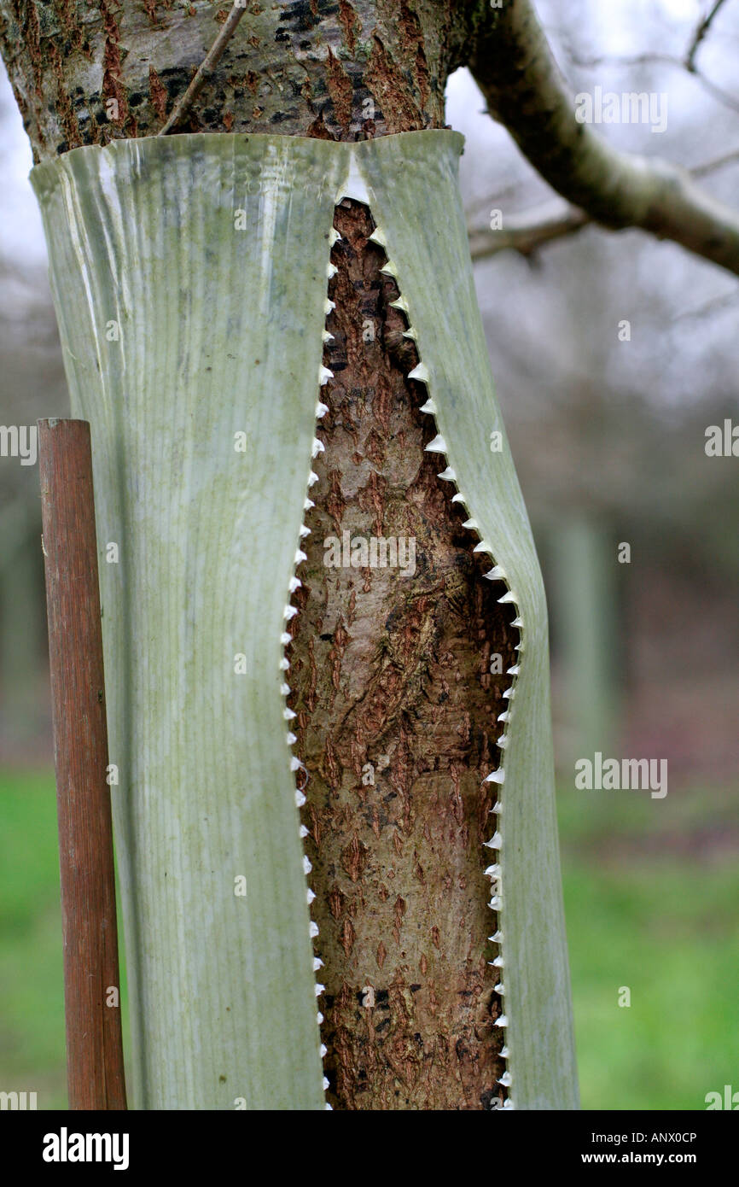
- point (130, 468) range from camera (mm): 478
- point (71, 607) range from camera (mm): 486
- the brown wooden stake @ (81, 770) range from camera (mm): 484
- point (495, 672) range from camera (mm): 488
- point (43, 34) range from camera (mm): 490
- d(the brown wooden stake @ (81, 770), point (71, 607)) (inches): 2.3
